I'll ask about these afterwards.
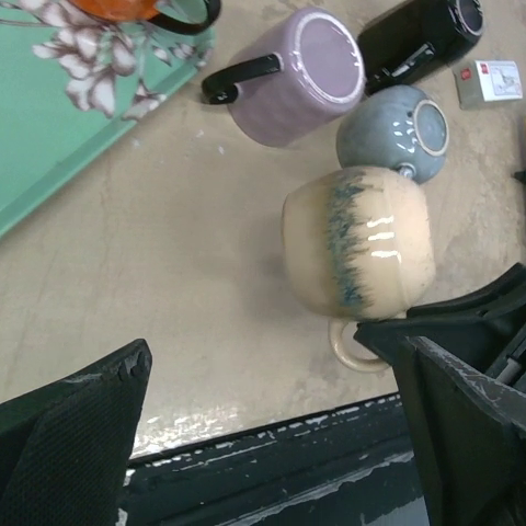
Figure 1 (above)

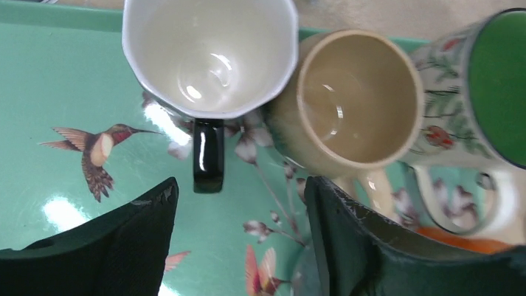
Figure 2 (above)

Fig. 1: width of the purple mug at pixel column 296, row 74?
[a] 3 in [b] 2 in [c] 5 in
a
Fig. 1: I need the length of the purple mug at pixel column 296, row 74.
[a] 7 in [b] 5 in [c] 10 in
b
